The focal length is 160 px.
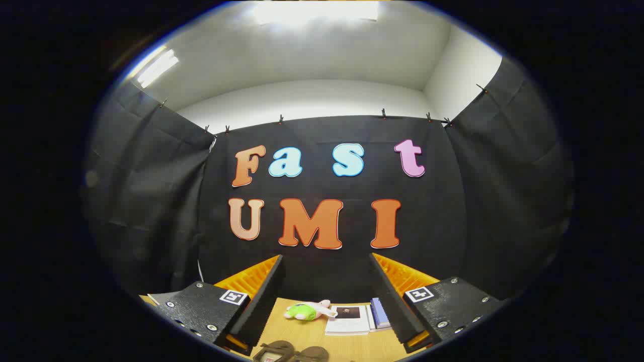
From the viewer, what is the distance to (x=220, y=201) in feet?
3.523

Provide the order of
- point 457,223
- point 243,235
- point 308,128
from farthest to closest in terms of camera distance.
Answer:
point 308,128 → point 243,235 → point 457,223

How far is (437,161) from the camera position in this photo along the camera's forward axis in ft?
3.127

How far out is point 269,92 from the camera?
218.4 cm

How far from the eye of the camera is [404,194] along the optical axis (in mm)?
905

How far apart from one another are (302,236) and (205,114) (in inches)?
121.17

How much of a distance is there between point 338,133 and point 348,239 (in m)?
0.828

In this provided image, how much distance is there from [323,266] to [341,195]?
1.577 ft

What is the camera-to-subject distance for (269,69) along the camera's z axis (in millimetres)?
1901

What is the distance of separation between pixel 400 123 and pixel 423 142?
0.824ft

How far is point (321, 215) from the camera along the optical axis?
92.3 cm

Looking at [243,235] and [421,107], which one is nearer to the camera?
[243,235]

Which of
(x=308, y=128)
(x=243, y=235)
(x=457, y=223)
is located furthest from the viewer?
(x=308, y=128)

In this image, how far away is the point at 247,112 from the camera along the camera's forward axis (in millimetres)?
2045

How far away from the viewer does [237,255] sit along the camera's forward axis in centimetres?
91.3

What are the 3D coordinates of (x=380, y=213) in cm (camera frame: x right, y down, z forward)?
(30.2, 17.0, 88.3)

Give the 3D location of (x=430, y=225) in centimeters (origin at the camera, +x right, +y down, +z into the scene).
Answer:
(61.0, 25.9, 80.7)

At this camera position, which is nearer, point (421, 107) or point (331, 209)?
point (331, 209)

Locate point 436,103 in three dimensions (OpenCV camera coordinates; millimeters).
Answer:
(1788, -1561, 1891)

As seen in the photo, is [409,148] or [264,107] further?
[264,107]

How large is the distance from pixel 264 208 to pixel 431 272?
1138 mm

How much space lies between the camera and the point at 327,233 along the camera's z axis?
2.900ft

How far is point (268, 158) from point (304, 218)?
58.4 centimetres
